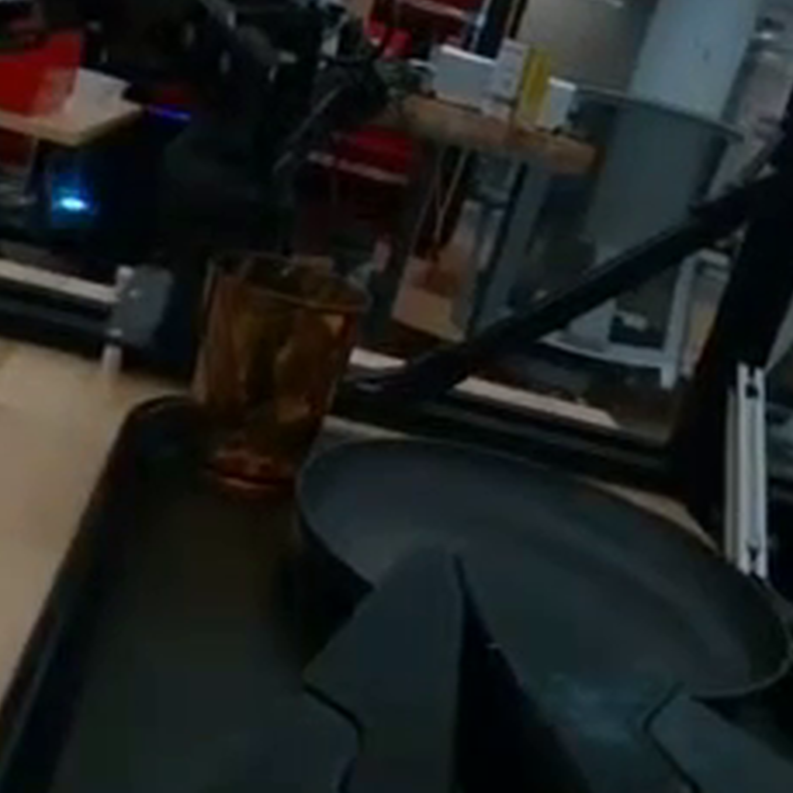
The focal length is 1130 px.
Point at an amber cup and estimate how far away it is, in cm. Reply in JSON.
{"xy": [282, 316], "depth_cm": 58.5}
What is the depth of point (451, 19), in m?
3.506
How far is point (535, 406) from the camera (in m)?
0.873
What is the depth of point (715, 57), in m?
4.744
